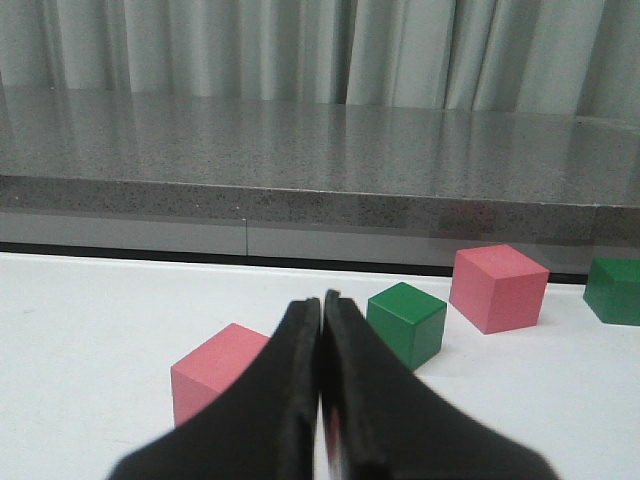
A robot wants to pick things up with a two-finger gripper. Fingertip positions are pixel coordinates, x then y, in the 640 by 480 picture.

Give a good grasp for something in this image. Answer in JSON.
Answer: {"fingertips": [[356, 325], [451, 332]]}

